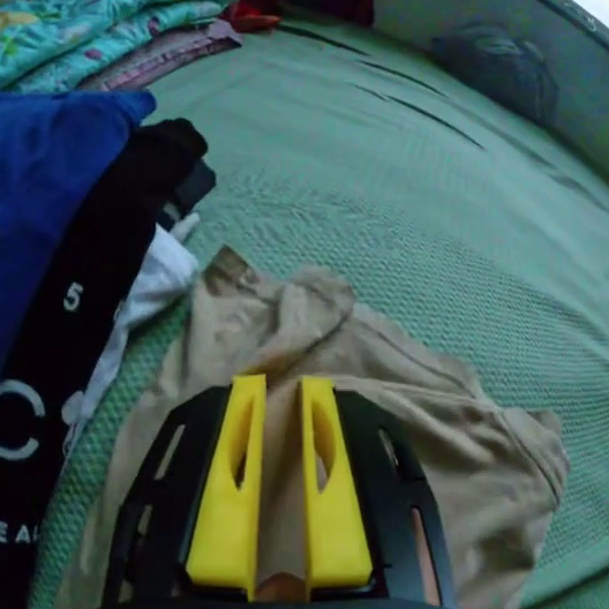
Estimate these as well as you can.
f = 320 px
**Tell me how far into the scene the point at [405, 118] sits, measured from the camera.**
From where the picture was taken, the point at [405, 118] is about 0.518 m away.

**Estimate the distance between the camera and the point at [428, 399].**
Seen from the camera, the point at [428, 399] lies at a depth of 0.198 m.

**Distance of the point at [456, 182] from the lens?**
From where the picture was taken, the point at [456, 182] is about 0.416 m away.

